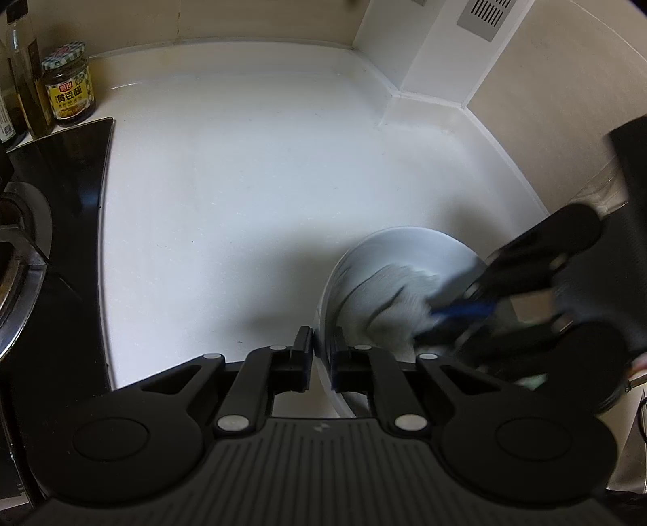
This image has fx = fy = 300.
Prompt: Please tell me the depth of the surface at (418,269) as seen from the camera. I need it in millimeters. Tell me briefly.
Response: The surface at (418,269) has a depth from the camera of 201 millimeters.

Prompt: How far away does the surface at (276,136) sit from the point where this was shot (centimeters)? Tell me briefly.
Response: Along the camera's viewing axis, the surface at (276,136) is 32.4 centimeters out.

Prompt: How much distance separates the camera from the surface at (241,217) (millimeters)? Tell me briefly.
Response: Relative to the camera, the surface at (241,217) sits at a depth of 263 millimeters.

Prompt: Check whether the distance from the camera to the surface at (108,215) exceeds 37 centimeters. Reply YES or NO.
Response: NO.

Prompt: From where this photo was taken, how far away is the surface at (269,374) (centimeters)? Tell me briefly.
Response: The range from the camera to the surface at (269,374) is 8.7 centimeters.

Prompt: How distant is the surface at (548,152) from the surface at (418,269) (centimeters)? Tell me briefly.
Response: Between the surface at (418,269) and the surface at (548,152), the distance is 30.6 centimeters.

